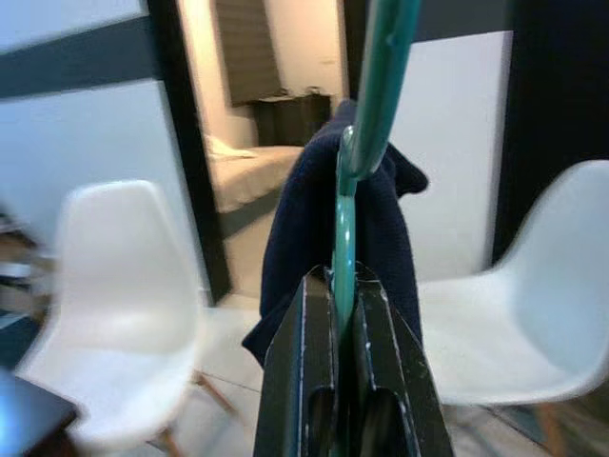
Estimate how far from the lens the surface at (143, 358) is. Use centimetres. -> about 87.8 cm
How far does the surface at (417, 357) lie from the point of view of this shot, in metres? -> about 0.073 m
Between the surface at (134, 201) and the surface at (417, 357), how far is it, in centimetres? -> about 100.4 cm
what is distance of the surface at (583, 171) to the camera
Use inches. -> about 33.4 in
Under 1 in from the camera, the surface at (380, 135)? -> no
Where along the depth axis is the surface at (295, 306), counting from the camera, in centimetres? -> about 8.4 cm
